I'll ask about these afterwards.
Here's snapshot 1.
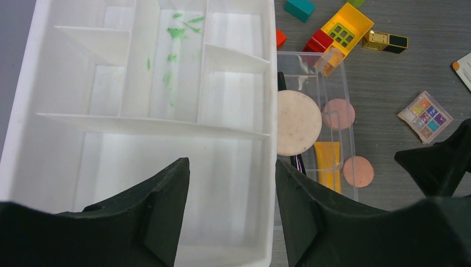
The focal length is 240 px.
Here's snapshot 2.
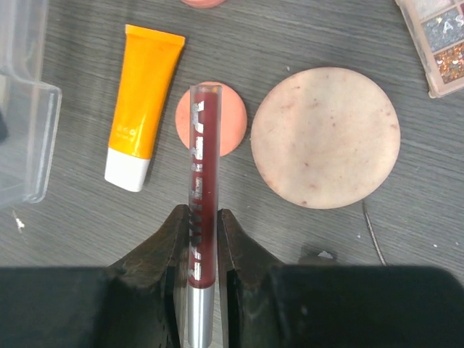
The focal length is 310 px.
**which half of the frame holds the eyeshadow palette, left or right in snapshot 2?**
Right

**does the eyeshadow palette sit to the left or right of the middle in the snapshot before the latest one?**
Right

